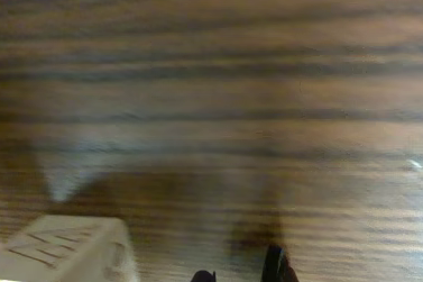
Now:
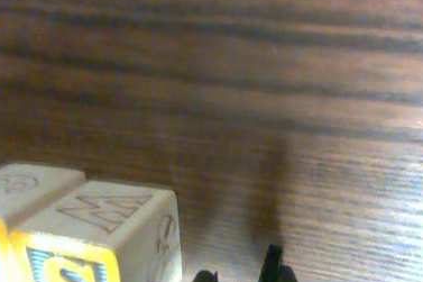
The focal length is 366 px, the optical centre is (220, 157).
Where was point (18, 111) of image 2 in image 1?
out of view
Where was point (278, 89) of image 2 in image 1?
[102, 120]
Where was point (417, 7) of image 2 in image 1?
[183, 39]
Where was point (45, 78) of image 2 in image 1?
out of view
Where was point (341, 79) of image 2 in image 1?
[145, 105]
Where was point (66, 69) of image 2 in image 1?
out of view
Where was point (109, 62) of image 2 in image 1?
out of view
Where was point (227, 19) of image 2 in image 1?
[49, 67]
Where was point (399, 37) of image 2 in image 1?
[177, 65]
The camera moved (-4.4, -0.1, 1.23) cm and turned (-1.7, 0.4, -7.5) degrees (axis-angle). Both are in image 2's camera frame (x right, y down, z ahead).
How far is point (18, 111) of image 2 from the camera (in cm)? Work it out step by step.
In image 1: out of view, so can't triangulate
Depth ≈ 11.2 cm
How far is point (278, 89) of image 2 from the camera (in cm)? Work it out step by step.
In image 1: (102, 120)
Lens distortion: small
With the camera's turn undone = (102, 120) rotated by (1.7, -0.4, 7.5) degrees = (105, 94)
Disparity in x = 105 - 278 = -173 px
Pixels from centre = 105 - 220 = -115 px
Depth = (focal length * move right - pixels from centre * move ahead) / disparity = (366 * (-4.4) - (-115) * 1.23) / (-173) = (-1610.4 - (-141.45)) / (-173) = -1468.95 / (-173) = 8.5 cm
